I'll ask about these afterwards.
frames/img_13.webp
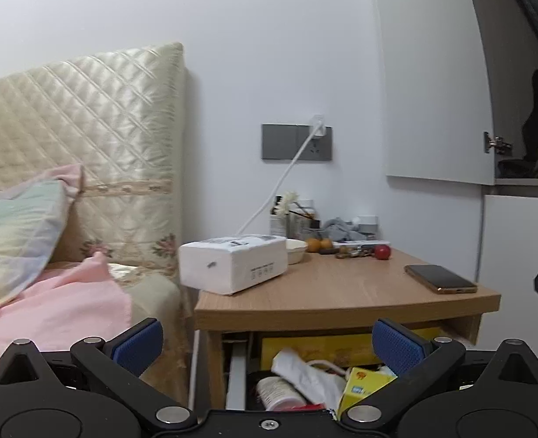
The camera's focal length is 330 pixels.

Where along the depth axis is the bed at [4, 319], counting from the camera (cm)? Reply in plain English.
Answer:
27.4 centimeters, roughly.
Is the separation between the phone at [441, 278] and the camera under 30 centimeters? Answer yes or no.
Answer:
No
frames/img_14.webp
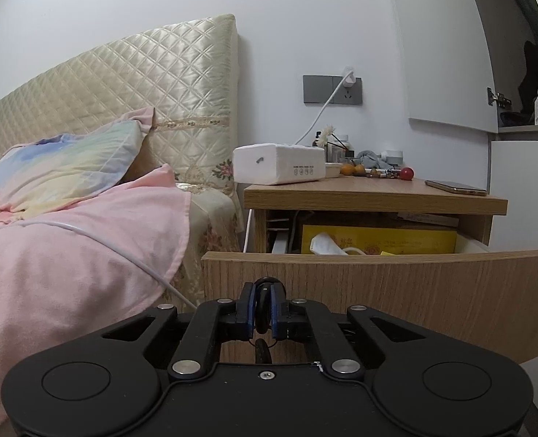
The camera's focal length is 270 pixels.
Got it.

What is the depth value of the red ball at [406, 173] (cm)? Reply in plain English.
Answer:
Close to 54.5 centimeters.
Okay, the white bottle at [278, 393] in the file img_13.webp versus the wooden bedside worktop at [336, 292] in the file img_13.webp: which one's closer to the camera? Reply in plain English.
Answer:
I'd say the white bottle.
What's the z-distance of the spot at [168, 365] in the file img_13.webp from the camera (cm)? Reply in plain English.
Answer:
Around 45.4 centimeters.
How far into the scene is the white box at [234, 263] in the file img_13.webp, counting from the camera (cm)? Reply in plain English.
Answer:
Roughly 37.9 centimeters.
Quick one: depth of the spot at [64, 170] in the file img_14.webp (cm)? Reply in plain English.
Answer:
Approximately 41.8 centimeters.
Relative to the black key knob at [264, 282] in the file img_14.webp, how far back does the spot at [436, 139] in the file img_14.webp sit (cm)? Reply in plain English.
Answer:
By about 56.9 centimeters.
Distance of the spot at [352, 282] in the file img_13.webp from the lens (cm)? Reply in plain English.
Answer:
Depth: 44.7 centimeters.
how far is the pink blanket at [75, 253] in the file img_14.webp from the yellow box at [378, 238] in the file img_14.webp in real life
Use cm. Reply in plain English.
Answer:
Roughly 38.4 centimeters in a straight line.
